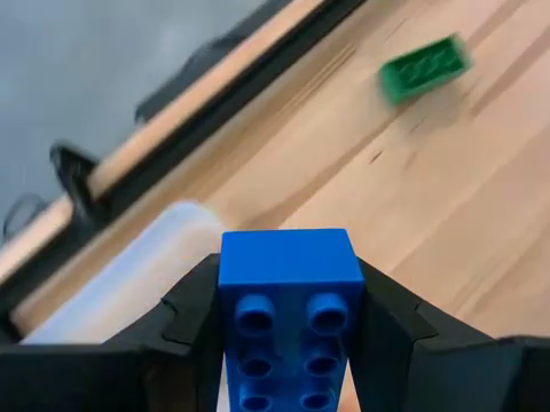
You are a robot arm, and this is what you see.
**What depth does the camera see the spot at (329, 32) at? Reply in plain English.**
I'd estimate 329 mm.

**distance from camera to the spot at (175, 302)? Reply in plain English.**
It's roughly 72 mm from the lens.

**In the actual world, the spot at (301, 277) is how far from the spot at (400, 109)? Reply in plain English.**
approx 277 mm

